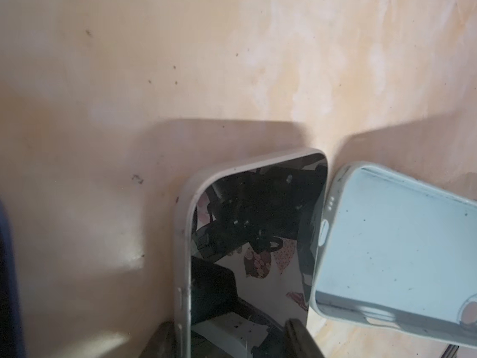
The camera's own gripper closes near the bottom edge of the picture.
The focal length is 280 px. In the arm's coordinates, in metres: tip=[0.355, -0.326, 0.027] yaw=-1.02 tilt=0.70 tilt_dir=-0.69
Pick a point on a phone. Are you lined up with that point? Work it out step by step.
Phone: at (258, 243)
Going straight down, the gripper lands at: (220, 333)
Error right in the image ≈ 0.017 m
Error up in the image ≈ 0.027 m
Image right, in the arm's axes = (cos(yaw), sin(yaw)) = (cos(-1.02), sin(-1.02)) = (0.523, -0.852)
Image up, in the arm's axes = (-sin(yaw), cos(yaw)) = (0.852, 0.523)
Move = error right · image right + error up · image up = 0.017 · (0.523, -0.852) + 0.027 · (0.852, 0.523) = (0.032, 0.000) m
Goal = tip + move = (0.355, -0.326) + (0.032, 0.000) = (0.387, -0.326) m
Distance to move = √(0.032² + 0.000²) = 0.032 m
Lined up (within 0.02 m)? 0.032 ≥ 0.02, so no
